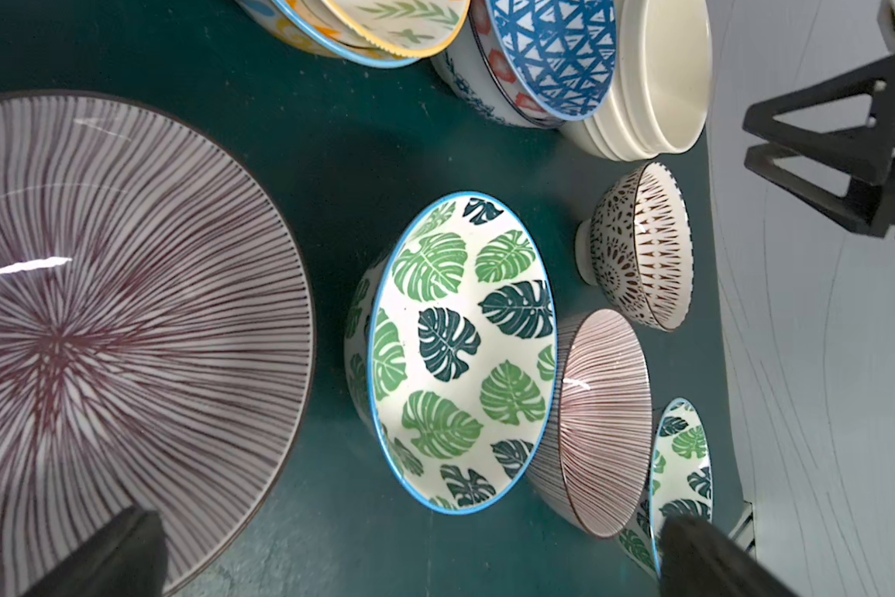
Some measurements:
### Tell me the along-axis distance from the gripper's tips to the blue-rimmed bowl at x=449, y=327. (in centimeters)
roughly 15.8 cm

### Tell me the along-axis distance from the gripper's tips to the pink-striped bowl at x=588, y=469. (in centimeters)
roughly 16.4 cm

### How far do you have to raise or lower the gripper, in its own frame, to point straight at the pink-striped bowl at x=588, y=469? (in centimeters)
16.9 cm down

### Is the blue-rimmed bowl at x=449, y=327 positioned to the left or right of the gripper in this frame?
right

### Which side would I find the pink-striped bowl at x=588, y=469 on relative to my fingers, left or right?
right

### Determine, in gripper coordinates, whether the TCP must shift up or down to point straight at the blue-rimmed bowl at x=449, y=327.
down

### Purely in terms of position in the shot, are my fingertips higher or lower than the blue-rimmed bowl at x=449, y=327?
lower

